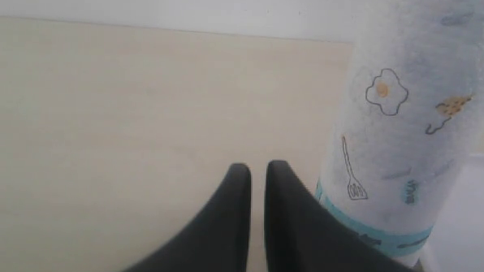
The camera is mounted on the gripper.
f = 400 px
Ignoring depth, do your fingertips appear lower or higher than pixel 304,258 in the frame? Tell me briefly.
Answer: The fingertips are higher in the frame.
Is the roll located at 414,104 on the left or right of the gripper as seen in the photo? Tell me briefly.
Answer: Pretty sure it's right.
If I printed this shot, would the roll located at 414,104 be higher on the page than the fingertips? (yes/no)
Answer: Yes.
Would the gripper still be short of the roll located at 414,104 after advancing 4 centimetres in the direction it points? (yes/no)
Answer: yes
